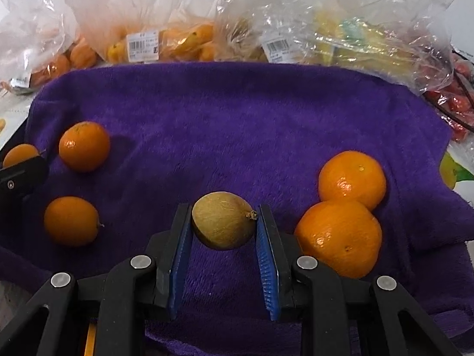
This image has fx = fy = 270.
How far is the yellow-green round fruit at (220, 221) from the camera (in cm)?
11.2
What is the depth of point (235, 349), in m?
0.08
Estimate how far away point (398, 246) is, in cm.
12.1
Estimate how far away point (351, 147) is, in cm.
18.5
